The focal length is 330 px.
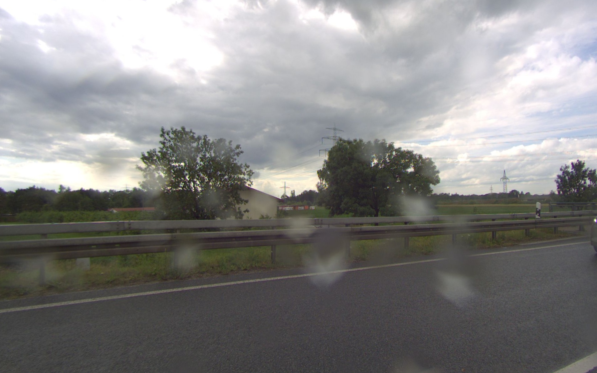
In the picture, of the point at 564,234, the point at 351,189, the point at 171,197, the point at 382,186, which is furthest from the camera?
the point at 351,189

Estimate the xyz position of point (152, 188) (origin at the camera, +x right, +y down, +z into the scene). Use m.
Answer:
(-11.94, 0.12, 26.86)

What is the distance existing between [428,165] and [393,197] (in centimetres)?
499

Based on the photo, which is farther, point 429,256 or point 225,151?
point 225,151

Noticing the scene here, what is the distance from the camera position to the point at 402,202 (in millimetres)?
37562

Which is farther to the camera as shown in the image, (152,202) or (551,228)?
(152,202)

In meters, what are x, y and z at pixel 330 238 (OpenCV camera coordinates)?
(0.71, 1.12, 7.45)

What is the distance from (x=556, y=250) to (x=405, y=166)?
25.7 m

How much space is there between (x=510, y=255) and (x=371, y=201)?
99.4ft

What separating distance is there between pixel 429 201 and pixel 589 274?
1129 inches

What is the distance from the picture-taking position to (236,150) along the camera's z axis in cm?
2715

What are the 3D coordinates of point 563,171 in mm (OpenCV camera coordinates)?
(43479, -2382, 53941)

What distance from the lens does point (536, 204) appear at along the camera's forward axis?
11752 millimetres

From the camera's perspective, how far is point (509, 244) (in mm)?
9772

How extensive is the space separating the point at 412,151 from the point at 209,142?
888 inches

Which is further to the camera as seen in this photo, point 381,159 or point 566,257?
point 381,159

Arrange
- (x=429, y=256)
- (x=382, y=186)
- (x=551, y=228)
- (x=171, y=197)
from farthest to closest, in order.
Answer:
(x=382, y=186)
(x=171, y=197)
(x=551, y=228)
(x=429, y=256)

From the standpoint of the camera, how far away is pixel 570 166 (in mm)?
53072

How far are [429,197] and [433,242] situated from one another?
26113mm

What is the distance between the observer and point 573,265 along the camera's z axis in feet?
23.1

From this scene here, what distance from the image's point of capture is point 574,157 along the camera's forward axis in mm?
53015

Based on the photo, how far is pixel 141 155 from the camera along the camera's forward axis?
24.9 metres

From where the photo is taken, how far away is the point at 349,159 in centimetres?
3469
